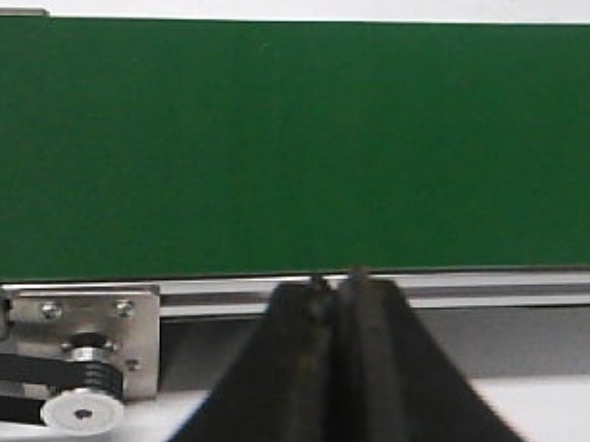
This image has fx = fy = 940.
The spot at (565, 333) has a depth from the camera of 41.9 cm.
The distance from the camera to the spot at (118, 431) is 37.3 cm.
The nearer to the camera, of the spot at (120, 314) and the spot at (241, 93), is the spot at (120, 314).
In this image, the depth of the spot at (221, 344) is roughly 40.3 cm.
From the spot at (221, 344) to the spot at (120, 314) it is 7.5 cm.
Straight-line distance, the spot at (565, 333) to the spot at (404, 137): 11.6 cm.
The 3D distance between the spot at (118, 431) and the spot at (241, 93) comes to 14.4 cm.
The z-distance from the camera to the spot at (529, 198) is 37.1 cm.
